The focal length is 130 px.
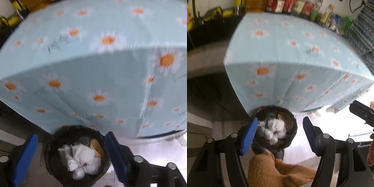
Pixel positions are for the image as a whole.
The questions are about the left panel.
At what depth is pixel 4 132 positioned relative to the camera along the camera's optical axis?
0.710 metres

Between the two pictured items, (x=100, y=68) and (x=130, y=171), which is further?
(x=100, y=68)

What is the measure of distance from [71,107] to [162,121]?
0.301 m

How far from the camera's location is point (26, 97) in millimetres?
269

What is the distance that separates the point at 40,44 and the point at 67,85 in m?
0.104

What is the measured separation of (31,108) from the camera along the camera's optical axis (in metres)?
0.325

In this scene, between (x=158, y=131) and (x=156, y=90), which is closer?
(x=156, y=90)

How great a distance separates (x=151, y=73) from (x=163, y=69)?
0.022 metres

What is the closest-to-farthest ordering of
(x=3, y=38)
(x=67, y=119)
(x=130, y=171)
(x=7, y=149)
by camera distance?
(x=130, y=171)
(x=67, y=119)
(x=3, y=38)
(x=7, y=149)

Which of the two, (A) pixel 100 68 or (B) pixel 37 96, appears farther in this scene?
(B) pixel 37 96

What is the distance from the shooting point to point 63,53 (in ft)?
0.599

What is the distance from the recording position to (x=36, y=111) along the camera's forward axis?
340 mm

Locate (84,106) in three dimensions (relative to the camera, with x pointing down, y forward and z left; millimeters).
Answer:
(30, 302, 21)

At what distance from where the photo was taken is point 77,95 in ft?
0.861

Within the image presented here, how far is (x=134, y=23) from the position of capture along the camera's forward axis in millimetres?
187

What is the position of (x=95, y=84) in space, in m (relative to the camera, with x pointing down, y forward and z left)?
(-0.016, 0.227, -0.003)

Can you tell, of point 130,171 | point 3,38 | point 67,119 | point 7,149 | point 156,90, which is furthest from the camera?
point 7,149

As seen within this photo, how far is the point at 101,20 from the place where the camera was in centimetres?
21.5

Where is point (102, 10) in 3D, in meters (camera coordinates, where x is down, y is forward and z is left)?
(-0.191, 0.244, -0.029)

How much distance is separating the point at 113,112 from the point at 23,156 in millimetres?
269

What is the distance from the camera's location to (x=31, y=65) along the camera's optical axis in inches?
7.50

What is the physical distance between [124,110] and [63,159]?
33.5 centimetres

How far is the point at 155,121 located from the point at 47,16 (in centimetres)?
48.1
